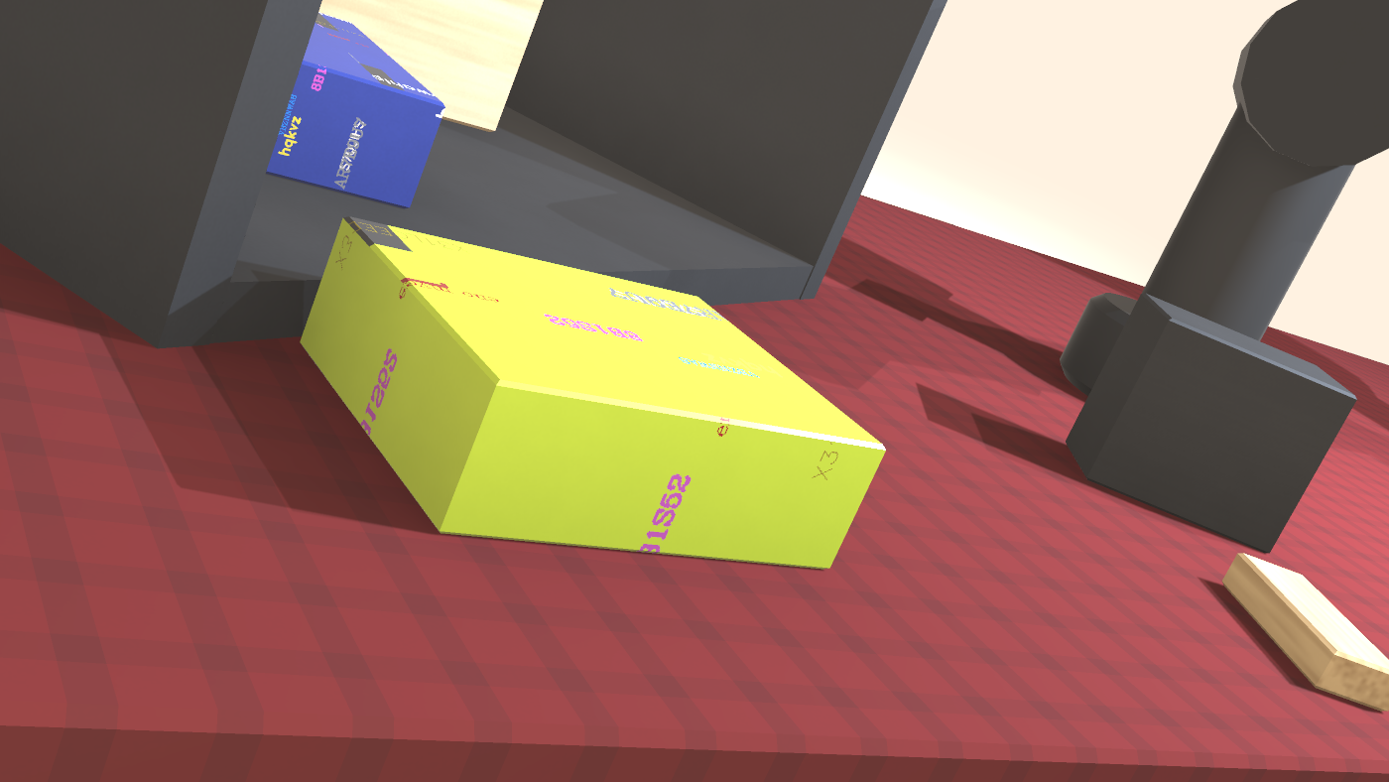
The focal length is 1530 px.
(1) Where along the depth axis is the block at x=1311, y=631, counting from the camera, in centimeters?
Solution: Roughly 37.2cm.
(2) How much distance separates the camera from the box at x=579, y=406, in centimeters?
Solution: Roughly 25.6cm.
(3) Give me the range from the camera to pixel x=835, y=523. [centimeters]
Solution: Roughly 30.3cm.
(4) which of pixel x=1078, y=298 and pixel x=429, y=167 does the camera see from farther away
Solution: Pixel x=1078, y=298.
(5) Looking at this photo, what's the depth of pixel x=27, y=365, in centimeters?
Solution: Roughly 25.0cm.
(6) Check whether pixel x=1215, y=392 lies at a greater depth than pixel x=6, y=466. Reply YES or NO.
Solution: YES.
